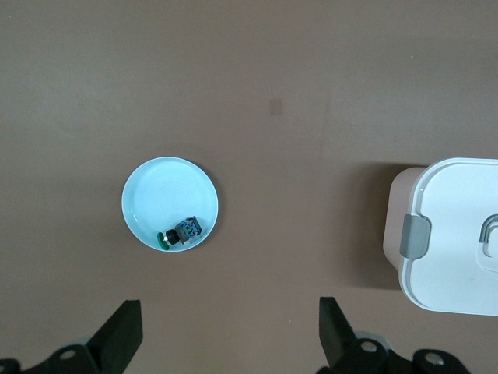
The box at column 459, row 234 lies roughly 420 mm from the fingertips.
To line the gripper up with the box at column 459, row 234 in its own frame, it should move 316 mm right and 27 mm down.
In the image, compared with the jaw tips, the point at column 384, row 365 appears lower.
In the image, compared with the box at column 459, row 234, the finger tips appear lower.
